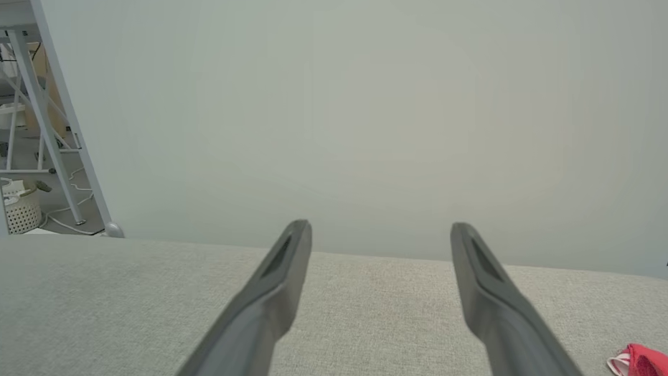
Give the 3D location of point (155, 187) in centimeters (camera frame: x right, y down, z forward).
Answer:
(-38.2, 0.0, 79.3)

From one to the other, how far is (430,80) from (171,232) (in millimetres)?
652

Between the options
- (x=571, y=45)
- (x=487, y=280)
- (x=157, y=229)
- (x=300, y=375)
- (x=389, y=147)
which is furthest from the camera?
(x=157, y=229)

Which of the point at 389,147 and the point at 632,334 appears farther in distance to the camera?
the point at 389,147

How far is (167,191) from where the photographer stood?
78.7 cm

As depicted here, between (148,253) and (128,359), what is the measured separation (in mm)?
210

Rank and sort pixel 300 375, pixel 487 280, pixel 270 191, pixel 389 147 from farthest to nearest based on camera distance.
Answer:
pixel 270 191 > pixel 389 147 > pixel 300 375 > pixel 487 280

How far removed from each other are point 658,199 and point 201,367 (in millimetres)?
678

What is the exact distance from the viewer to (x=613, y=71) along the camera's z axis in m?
0.452

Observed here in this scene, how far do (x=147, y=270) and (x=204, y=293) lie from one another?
10.6 cm

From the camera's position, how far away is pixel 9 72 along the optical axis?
7.618ft

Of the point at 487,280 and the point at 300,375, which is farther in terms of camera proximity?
the point at 300,375

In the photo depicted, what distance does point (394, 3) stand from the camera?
50.9 centimetres

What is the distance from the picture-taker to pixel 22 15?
0.928m

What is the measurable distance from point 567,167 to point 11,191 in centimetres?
190.3

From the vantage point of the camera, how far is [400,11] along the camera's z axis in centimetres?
51.1

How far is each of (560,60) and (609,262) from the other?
0.352 m

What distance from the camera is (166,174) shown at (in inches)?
30.27

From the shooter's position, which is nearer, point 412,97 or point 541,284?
point 541,284

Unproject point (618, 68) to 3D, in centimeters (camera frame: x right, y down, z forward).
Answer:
(39.3, -16.7, 44.8)

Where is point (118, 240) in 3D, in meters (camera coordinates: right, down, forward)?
(-0.328, 0.081, 0.562)

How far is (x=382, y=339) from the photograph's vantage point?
0.310 metres

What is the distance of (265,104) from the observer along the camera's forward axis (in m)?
0.635
